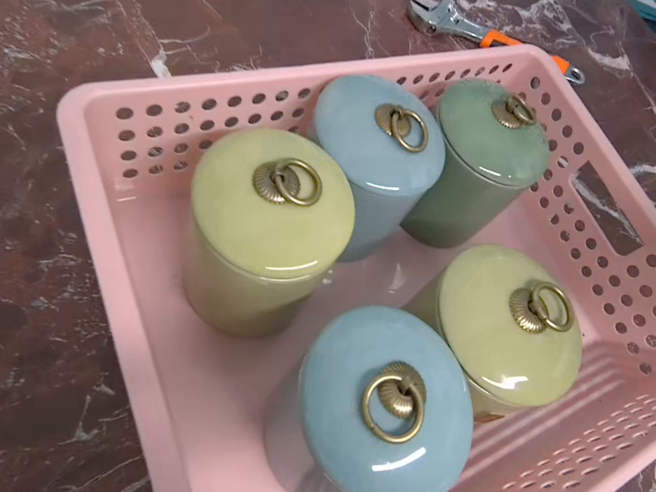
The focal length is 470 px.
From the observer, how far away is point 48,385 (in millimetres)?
238

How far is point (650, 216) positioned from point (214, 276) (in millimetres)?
288

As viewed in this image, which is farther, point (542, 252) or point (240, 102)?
point (542, 252)

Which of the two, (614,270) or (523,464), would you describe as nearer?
(523,464)

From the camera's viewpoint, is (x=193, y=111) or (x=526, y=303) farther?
(x=193, y=111)

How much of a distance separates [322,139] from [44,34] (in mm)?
227

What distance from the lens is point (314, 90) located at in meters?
0.288

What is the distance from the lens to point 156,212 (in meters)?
0.294

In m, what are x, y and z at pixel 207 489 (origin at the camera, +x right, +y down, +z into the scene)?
(-0.061, 0.116, 0.236)

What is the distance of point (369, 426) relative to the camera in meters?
0.179

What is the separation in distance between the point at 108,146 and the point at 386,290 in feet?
0.625

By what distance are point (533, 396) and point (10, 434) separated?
0.250 metres

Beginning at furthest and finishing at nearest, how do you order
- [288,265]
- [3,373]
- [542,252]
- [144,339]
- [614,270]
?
[542,252], [614,270], [3,373], [288,265], [144,339]

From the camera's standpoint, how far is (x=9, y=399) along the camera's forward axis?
22.9 centimetres

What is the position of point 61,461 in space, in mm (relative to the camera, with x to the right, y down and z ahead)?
(-129, 98, 225)

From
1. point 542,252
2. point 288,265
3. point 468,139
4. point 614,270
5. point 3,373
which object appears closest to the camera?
point 288,265

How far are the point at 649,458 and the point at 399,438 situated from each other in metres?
0.144

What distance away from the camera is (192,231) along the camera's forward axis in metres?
0.220

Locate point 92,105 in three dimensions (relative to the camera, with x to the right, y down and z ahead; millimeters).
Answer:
(-113, -63, 226)

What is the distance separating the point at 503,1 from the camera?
1.806ft

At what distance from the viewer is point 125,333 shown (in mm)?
181

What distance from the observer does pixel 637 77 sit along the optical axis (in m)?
0.572

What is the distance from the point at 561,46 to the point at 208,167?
1.623 ft
